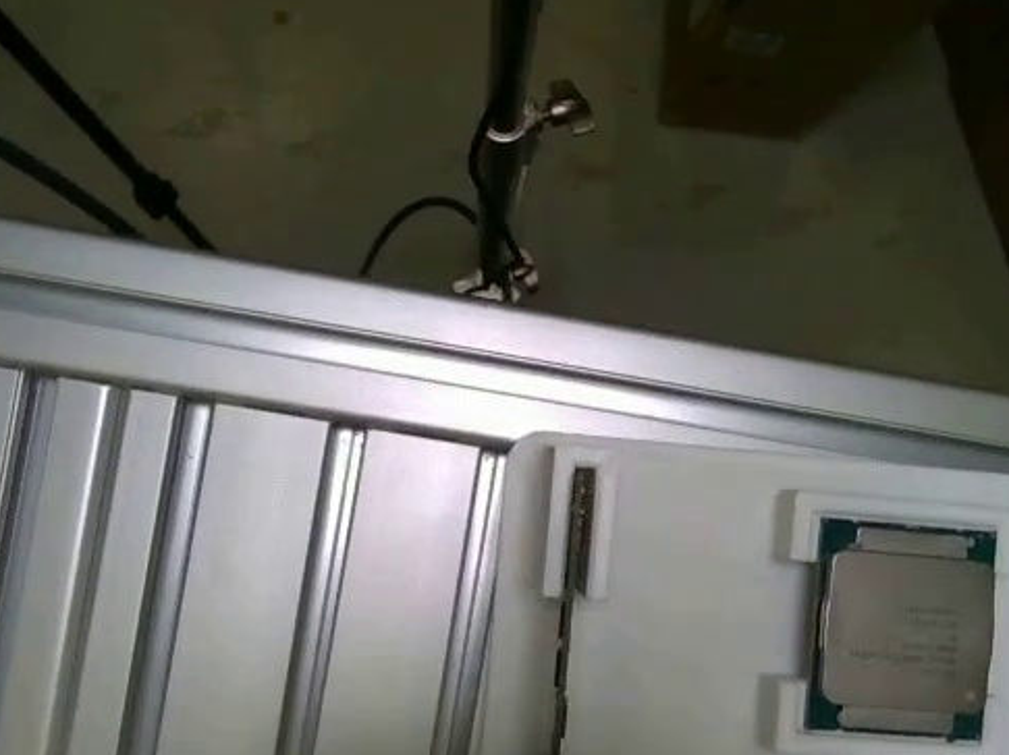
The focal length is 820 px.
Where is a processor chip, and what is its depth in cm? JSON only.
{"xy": [904, 639], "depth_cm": 19.8}
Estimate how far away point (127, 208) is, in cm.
102.3
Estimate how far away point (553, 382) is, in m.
0.22
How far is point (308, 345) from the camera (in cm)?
21.6
